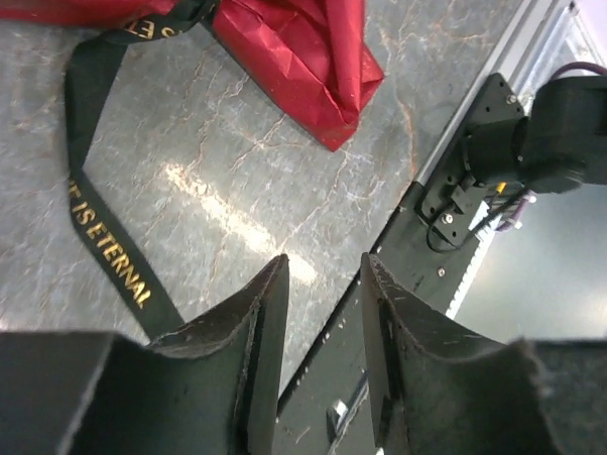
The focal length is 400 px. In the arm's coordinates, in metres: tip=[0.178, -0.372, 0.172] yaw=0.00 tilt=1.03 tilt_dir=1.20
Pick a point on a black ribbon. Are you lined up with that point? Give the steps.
Black ribbon: at (95, 62)
Going straight down, the gripper lands at: (212, 249)
Error right in the image ≈ -0.078 m
Error up in the image ≈ 0.117 m
Image right, in the arm's axes = (cos(yaw), sin(yaw)) = (cos(0.00), sin(0.00)) = (1.000, 0.000)
Image up, in the arm's axes = (-sin(yaw), cos(yaw)) = (0.000, 1.000)
Move = error right · image right + error up · image up = -0.078 · (1.000, 0.000) + 0.117 · (0.000, 1.000) = (-0.078, 0.117) m
Goal = tip + move = (0.178, -0.372) + (-0.078, 0.117) = (0.100, -0.255) m
Distance to move = √((-0.078)² + 0.117²) = 0.141 m
Lined up (within 0.02 m)? 0.141 ≥ 0.02, so no
